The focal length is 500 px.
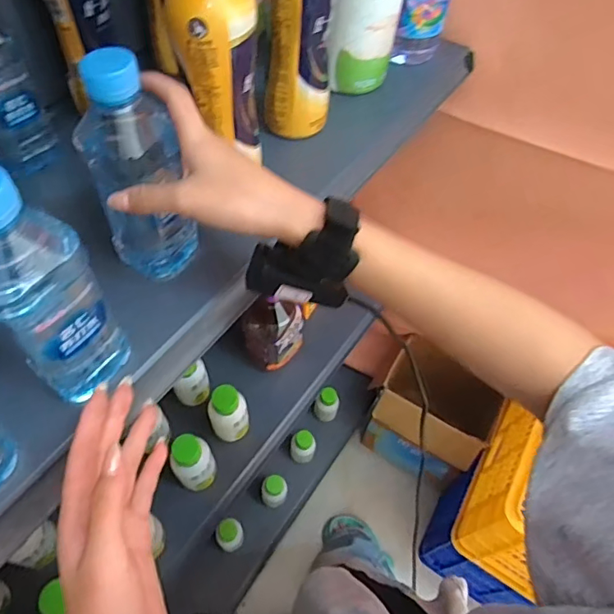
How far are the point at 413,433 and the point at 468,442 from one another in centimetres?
12.8

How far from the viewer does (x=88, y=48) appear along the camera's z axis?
0.428 meters

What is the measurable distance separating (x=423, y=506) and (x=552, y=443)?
3.798 ft

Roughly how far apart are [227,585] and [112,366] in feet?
3.298

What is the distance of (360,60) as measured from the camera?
504 mm

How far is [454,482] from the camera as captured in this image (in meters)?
1.319

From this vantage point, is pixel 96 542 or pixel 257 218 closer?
pixel 96 542

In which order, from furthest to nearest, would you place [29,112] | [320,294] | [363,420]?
[363,420], [29,112], [320,294]

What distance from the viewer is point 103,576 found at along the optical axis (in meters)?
0.241

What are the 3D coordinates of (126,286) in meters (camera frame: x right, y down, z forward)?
(-0.201, -0.023, 0.536)

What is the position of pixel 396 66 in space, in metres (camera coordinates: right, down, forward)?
(0.106, -0.288, 0.577)

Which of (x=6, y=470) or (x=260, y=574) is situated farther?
(x=260, y=574)

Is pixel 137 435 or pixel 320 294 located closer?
pixel 137 435

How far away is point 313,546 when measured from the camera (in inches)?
52.94

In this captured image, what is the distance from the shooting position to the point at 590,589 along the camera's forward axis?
10.80 inches

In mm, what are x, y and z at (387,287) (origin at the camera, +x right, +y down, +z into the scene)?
(49, -13, 315)

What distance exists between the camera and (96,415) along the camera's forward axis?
11.49 inches

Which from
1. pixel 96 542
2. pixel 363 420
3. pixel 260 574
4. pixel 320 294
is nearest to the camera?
pixel 96 542

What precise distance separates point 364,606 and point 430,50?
0.592 meters

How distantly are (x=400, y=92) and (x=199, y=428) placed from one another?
0.603 m

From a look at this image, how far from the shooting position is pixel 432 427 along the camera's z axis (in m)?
1.229

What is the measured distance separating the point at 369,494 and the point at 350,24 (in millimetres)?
1237

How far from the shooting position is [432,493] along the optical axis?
53.18 inches
